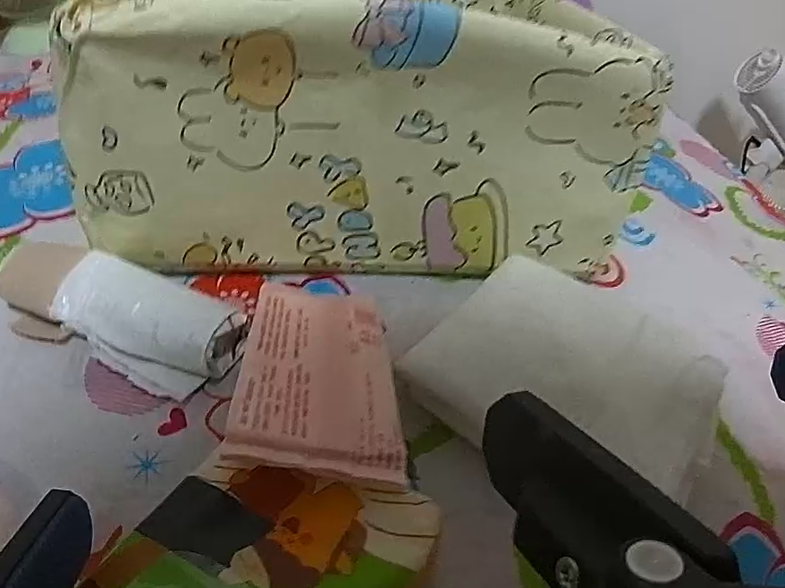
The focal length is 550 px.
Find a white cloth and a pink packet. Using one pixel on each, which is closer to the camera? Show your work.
White cloth: pixel (535, 329), depth ≈ 15.4 cm
Pink packet: pixel (312, 401), depth ≈ 12.3 cm
Comparison: 12.3 < 15.4
Closer to the camera: pink packet
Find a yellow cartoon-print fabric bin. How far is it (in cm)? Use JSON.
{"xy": [257, 107], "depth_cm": 14.7}
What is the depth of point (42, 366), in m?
0.16
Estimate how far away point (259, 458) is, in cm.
11.0
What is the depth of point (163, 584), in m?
0.10
